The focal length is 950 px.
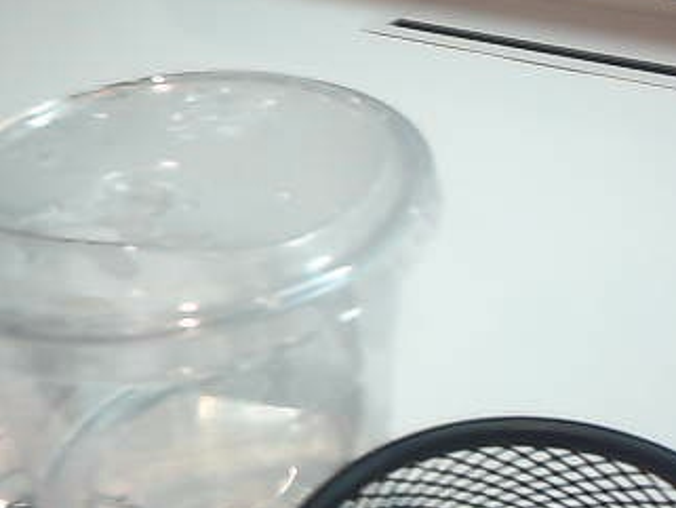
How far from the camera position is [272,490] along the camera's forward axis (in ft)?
0.588

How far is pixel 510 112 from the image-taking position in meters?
0.521

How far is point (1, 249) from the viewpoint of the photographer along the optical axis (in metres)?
0.161

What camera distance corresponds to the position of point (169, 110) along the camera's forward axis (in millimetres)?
199

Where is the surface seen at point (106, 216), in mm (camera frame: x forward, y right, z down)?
(168, -40, -7)

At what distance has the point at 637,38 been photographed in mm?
596

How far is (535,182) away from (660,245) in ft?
0.241

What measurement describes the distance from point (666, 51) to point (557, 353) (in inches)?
11.85

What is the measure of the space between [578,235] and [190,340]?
0.962 ft

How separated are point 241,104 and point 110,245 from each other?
0.051m

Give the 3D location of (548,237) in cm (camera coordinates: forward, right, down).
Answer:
(41.4, 9.1, -0.7)

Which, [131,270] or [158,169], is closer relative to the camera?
[131,270]

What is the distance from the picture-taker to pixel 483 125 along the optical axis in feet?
1.675

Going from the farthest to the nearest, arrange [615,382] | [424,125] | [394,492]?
[424,125], [615,382], [394,492]

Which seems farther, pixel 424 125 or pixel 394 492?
pixel 424 125

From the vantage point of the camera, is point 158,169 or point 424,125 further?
point 424,125

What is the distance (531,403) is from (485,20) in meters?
0.381

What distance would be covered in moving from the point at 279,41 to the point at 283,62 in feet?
0.131

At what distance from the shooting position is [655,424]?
1.037 feet

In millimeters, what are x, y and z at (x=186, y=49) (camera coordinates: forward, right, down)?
(639, -102, -137)

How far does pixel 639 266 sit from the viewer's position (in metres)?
0.391

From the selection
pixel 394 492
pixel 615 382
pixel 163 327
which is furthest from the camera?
pixel 615 382

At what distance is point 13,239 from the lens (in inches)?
6.39
